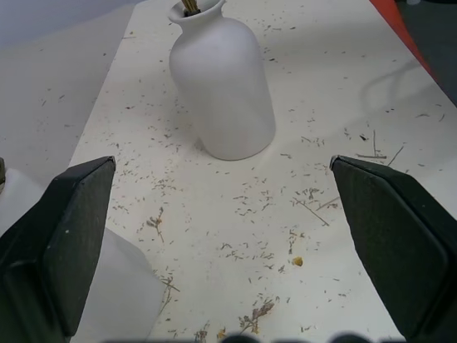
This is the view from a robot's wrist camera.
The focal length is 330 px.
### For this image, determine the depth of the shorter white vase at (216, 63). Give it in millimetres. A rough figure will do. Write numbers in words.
Two hundred thirty-five millimetres

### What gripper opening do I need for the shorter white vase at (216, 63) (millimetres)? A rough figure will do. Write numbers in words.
Seventy millimetres

